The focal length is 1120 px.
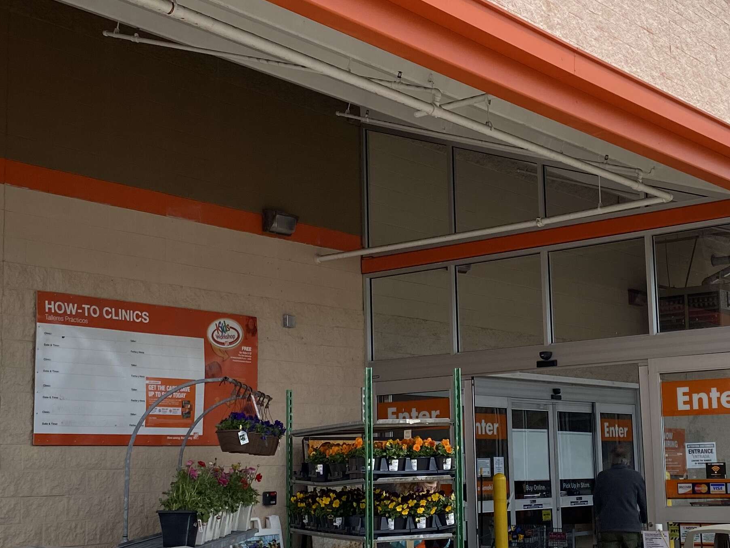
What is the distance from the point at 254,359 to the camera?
1005 centimetres

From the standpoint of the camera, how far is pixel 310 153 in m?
10.9

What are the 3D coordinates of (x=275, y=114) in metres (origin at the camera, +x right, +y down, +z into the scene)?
(-0.82, -1.49, 10.60)

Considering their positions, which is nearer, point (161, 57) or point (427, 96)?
point (427, 96)

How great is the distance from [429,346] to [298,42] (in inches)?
187

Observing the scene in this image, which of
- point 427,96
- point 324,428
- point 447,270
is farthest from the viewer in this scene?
point 447,270

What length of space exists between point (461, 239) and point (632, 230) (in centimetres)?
159

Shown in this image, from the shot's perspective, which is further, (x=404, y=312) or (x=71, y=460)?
(x=404, y=312)

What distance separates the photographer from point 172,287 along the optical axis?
9.50m

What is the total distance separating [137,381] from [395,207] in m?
3.44

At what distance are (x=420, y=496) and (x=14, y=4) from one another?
15.6 ft

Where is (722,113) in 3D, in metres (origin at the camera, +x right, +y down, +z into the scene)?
(2.91, -1.30, 8.96)

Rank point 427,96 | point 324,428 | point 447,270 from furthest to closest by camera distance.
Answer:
point 447,270 → point 324,428 → point 427,96

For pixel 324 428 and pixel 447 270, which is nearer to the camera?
pixel 324 428

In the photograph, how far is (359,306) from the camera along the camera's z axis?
36.8 feet

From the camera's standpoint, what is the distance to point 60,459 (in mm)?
8442

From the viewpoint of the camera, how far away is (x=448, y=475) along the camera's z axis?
767 cm

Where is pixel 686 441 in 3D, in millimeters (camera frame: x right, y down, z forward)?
(2692, 1406, 9135)

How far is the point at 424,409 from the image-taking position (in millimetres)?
10308

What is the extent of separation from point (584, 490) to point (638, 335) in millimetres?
4049

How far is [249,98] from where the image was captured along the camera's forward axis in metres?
10.4

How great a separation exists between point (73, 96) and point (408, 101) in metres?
3.09

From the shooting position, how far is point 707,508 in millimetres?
8950
